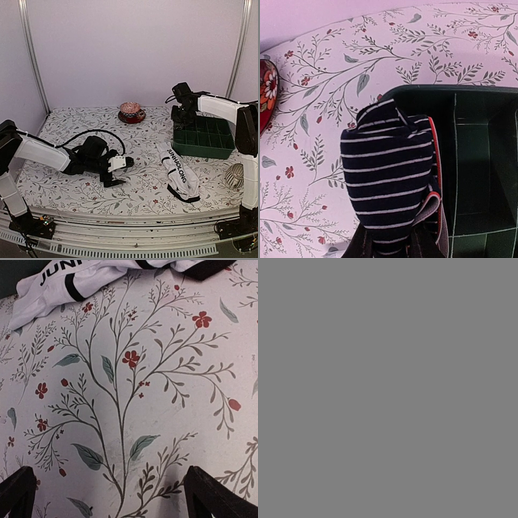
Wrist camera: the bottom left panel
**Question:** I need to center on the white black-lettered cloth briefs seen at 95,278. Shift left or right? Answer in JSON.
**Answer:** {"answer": "left"}

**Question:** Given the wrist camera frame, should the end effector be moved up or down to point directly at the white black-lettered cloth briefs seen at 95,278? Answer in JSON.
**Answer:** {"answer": "up"}

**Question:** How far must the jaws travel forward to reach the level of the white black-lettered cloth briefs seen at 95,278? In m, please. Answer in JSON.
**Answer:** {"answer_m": 0.146}

